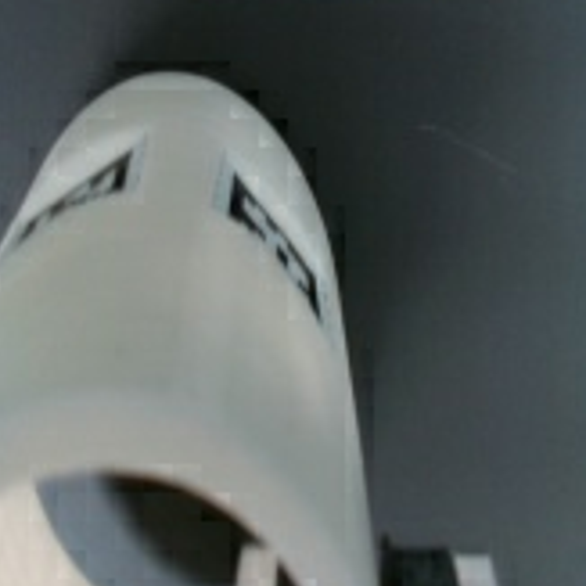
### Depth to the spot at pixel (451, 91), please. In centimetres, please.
Close to 15.0 centimetres.

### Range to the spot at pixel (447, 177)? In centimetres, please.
Around 15.2 centimetres.

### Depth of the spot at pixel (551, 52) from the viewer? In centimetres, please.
The camera is 14.7 centimetres from the spot at pixel (551, 52).

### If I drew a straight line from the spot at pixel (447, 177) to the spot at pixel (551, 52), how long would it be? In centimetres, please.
My estimate is 3.3 centimetres.

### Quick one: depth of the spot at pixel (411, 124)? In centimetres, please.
Roughly 15.1 centimetres.

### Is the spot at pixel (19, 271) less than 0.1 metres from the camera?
Yes

